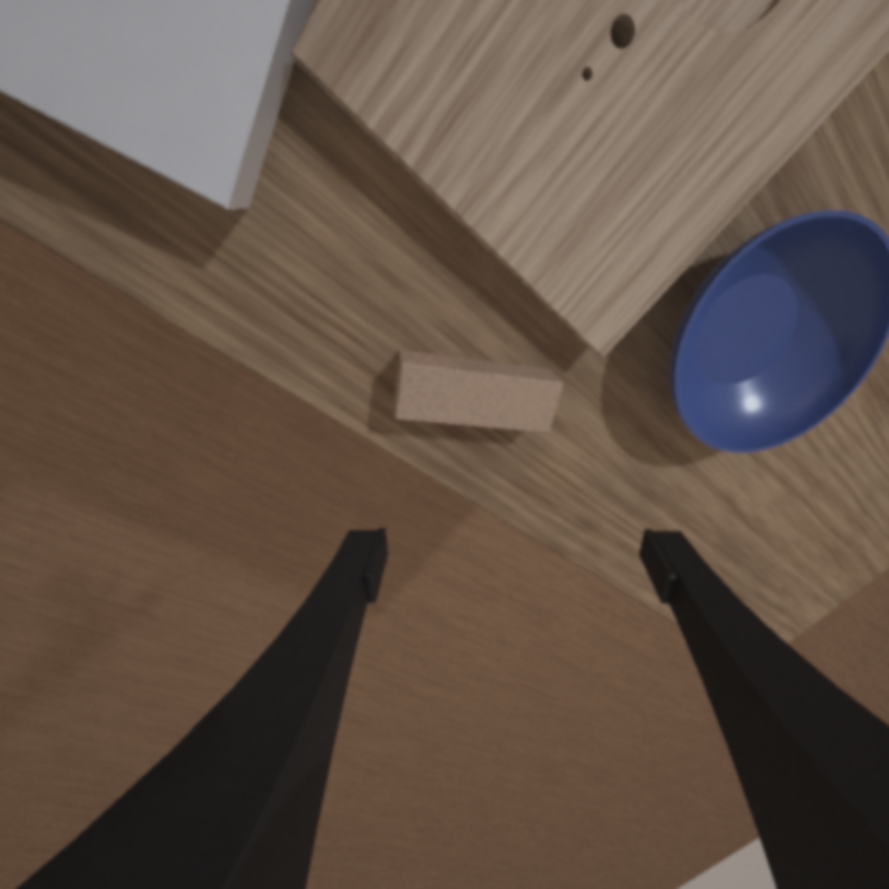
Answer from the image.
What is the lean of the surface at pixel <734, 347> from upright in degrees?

90 degrees

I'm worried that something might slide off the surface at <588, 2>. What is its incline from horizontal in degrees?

0 degrees

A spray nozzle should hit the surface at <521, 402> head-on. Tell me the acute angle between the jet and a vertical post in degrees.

0 degrees

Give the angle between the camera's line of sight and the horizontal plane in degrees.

61 degrees

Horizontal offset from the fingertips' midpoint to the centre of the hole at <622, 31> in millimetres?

140 millimeters

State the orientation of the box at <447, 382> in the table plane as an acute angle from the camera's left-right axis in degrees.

9 degrees

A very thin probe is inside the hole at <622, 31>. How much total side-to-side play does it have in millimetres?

9 millimeters

